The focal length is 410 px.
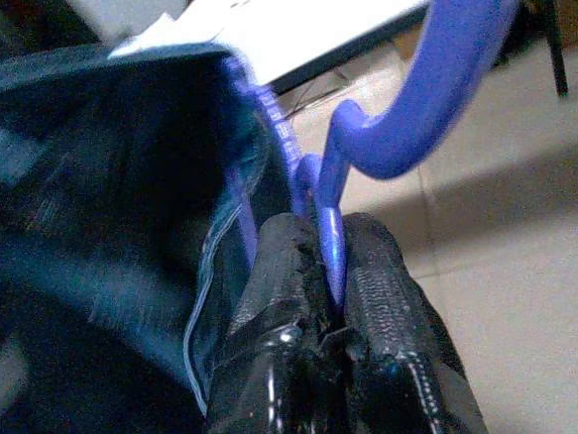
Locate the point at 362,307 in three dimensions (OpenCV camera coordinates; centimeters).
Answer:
(1.1, 1.4, 6.3)

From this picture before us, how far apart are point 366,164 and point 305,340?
2.7 cm

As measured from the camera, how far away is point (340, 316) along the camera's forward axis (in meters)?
0.069

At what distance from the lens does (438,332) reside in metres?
0.061

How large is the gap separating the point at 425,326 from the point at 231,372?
0.029 metres

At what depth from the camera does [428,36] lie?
0.053 meters

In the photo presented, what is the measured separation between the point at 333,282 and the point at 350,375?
0.050ft

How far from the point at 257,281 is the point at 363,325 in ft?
0.062

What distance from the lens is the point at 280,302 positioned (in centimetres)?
6.2

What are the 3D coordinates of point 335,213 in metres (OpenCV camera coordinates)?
(0.009, -0.001, 0.078)

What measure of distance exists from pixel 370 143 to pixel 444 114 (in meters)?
0.011

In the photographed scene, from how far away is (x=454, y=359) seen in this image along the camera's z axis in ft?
0.194

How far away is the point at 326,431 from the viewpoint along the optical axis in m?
0.060

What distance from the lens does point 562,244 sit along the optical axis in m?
0.862

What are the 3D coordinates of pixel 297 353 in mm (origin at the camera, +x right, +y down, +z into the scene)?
(1, 19, 57)

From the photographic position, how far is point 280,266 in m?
0.069

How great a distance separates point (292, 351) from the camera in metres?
0.057
